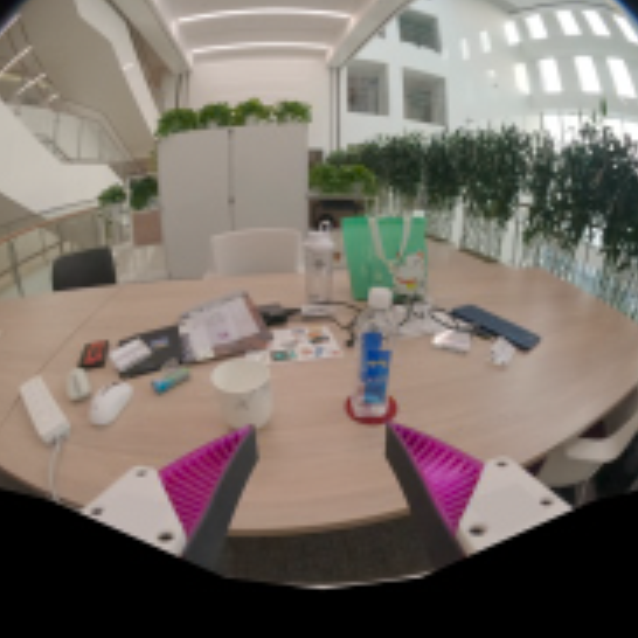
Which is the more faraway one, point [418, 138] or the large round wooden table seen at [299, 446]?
point [418, 138]
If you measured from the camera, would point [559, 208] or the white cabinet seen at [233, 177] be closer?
point [559, 208]
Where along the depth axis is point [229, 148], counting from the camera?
2.60 metres
